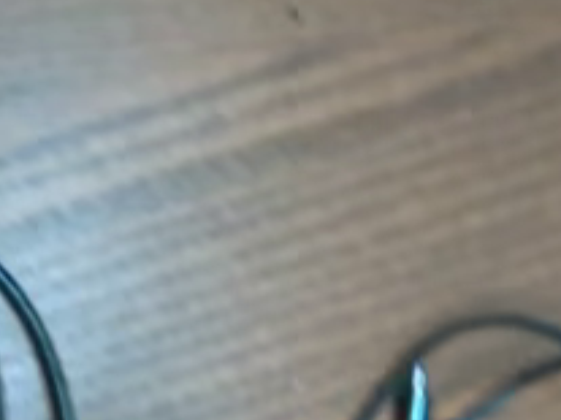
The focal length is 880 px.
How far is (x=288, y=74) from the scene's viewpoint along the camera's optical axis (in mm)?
296

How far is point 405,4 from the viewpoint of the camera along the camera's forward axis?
0.32 metres

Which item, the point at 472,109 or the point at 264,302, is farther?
the point at 472,109

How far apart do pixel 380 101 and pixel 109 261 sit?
0.361 ft

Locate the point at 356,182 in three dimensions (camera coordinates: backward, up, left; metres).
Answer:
(-0.299, 0.009, -0.023)

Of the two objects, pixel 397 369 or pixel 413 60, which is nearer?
pixel 397 369

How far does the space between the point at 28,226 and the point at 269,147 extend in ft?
0.27

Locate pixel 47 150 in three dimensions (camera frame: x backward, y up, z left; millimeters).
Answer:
(-256, 18, 69)

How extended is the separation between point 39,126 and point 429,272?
0.450 ft

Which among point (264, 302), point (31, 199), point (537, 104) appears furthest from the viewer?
point (537, 104)

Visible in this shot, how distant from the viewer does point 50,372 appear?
243mm

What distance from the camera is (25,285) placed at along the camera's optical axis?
24.6 cm

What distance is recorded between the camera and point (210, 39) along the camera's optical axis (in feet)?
0.94

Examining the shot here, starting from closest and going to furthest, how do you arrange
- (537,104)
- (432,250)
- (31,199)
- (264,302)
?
(31,199), (264,302), (432,250), (537,104)

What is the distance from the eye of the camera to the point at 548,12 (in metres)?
0.35

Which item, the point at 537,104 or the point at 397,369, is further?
the point at 537,104

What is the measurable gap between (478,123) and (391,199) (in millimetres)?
46

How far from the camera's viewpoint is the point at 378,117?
1.007ft

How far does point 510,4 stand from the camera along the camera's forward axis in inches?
13.39

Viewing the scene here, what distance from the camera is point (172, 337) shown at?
262 millimetres

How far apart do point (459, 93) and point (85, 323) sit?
156mm

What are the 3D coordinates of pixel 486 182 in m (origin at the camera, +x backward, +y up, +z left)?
(-0.321, 0.009, -0.069)

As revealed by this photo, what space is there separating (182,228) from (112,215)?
0.02 metres
